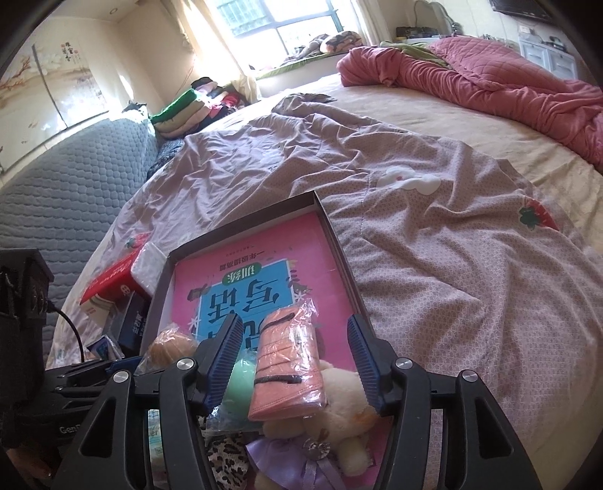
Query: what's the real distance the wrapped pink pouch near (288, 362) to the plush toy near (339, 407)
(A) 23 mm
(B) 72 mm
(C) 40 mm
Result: C
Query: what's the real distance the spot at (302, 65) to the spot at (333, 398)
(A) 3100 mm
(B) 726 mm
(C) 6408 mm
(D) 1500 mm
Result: A
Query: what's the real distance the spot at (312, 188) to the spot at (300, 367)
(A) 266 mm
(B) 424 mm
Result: A
